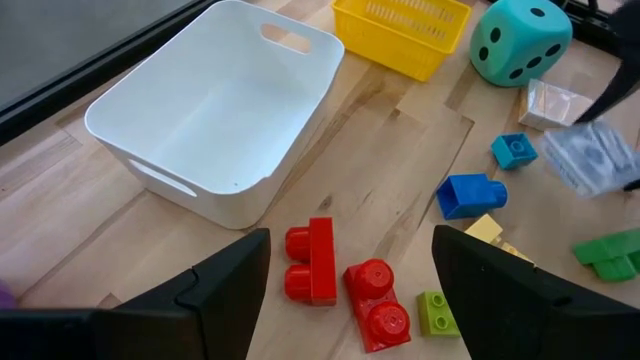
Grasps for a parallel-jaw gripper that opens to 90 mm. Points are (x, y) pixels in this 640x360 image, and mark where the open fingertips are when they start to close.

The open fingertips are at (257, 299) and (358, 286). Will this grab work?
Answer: No

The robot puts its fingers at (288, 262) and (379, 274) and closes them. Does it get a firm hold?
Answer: No

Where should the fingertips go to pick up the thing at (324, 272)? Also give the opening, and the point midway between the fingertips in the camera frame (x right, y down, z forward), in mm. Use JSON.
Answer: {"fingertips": [[301, 223], [318, 318]], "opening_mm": 80, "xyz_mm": [-11, 69, 265]}

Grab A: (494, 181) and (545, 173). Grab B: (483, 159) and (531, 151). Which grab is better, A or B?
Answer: B

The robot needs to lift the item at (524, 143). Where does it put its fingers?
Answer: [[481, 137], [537, 175]]

